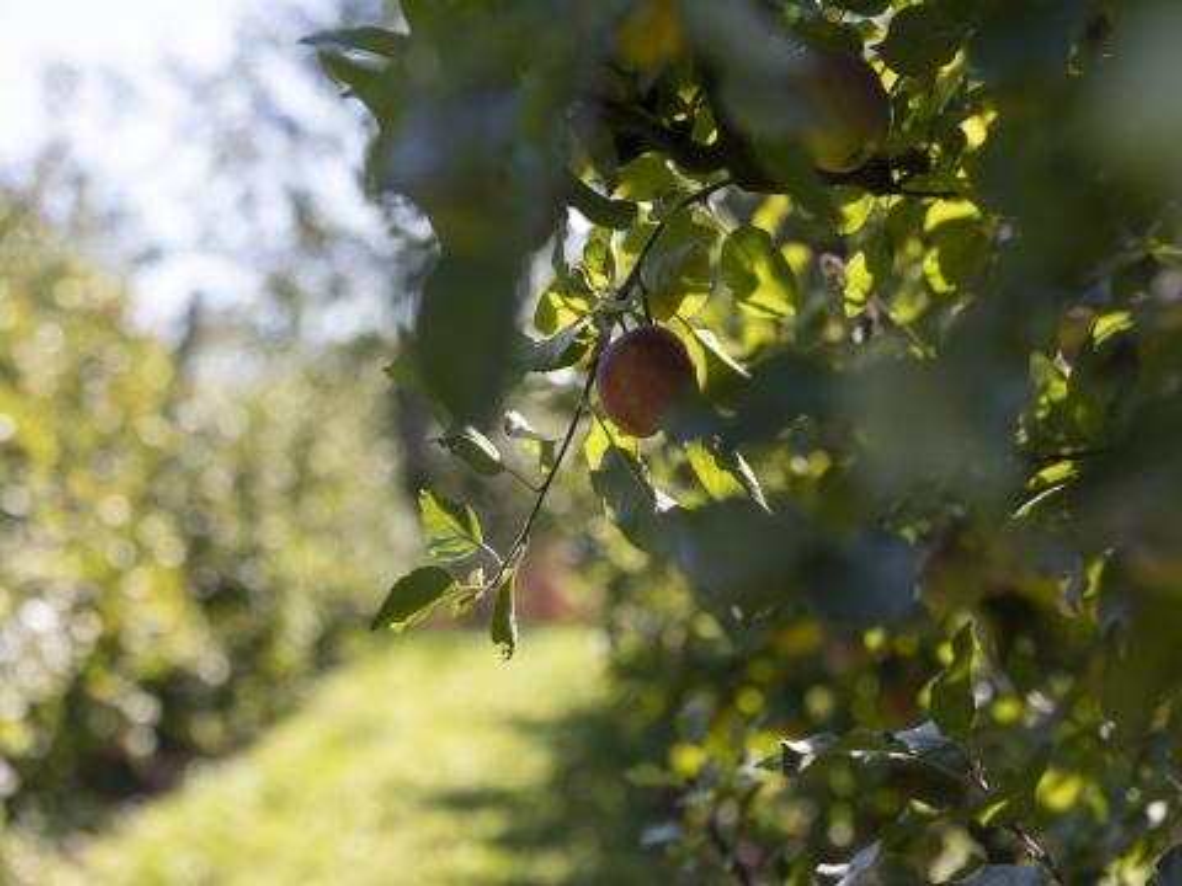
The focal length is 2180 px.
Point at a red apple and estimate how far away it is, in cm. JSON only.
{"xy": [643, 380], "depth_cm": 137.4}
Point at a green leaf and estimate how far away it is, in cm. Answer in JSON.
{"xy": [469, 333], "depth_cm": 95.8}
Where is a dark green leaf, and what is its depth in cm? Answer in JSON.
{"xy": [956, 687], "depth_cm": 157.2}
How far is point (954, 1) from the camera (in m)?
1.26
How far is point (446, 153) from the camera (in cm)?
96.4
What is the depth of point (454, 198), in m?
0.96
